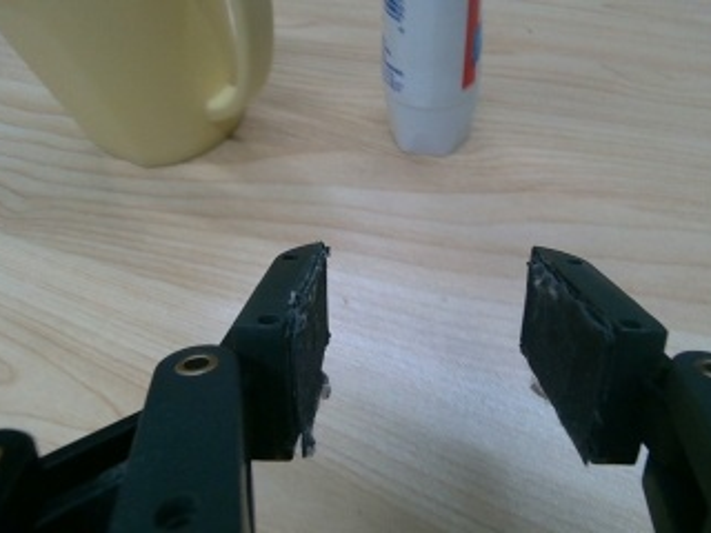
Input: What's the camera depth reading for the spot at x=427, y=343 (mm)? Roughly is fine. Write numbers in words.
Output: one hundred fifty-four millimetres
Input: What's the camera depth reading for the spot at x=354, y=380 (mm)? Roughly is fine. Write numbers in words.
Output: one hundred forty-nine millimetres
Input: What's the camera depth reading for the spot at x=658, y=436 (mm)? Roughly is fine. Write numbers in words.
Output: sixty-nine millimetres
